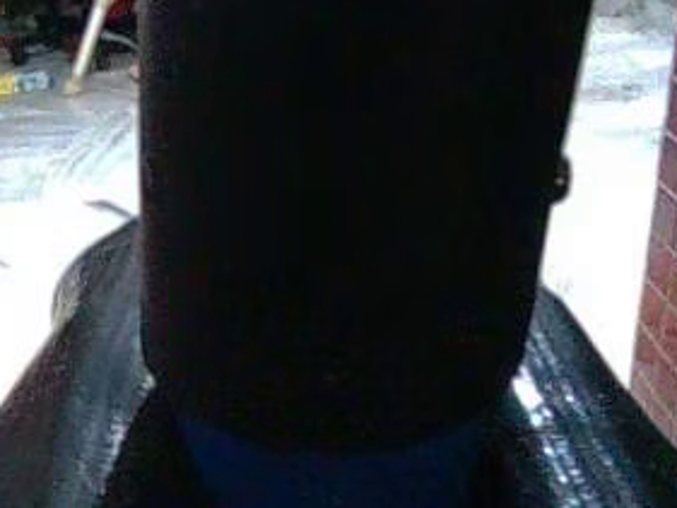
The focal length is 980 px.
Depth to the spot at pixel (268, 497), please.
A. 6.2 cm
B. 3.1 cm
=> A
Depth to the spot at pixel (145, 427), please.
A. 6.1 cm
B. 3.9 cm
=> A
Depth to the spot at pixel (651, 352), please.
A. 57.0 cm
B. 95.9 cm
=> B
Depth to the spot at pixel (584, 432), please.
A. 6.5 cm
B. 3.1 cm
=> A
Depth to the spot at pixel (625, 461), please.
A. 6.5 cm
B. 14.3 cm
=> A
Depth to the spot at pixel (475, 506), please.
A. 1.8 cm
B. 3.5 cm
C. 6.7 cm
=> C
